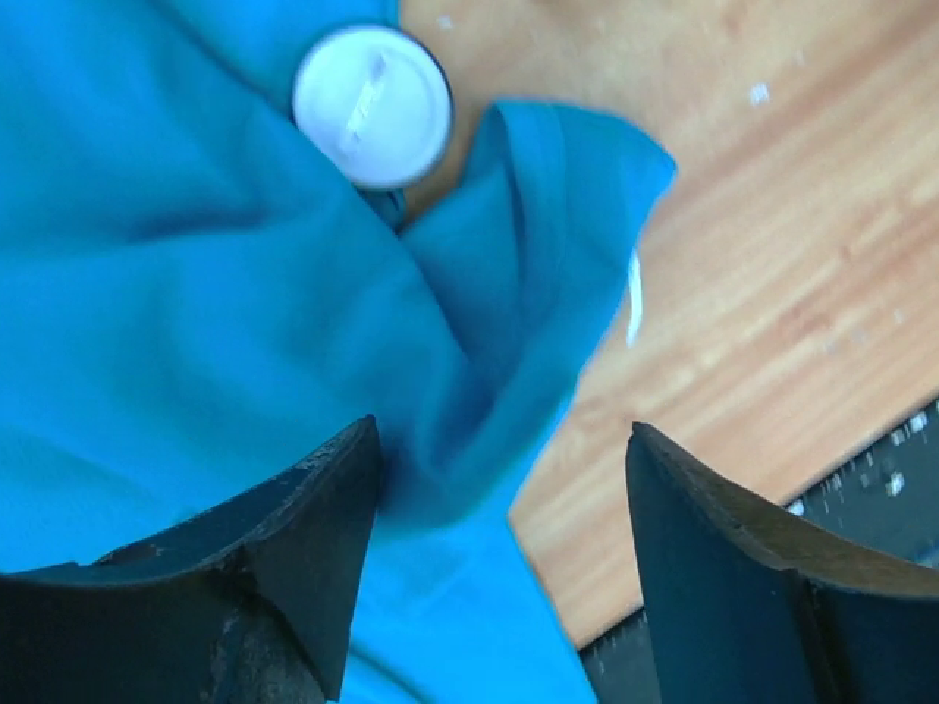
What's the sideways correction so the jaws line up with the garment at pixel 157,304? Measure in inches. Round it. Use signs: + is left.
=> 4
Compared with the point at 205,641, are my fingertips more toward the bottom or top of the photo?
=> top
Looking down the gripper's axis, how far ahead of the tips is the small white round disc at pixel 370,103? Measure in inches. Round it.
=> 3
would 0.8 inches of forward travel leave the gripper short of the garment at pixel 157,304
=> yes
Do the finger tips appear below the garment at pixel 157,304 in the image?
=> yes
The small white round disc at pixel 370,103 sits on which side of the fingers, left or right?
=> left
